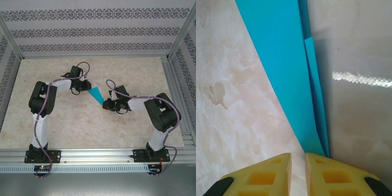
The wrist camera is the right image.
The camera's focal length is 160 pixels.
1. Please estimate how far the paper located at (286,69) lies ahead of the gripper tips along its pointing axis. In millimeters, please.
16 millimeters
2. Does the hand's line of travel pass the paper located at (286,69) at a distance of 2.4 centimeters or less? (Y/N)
N
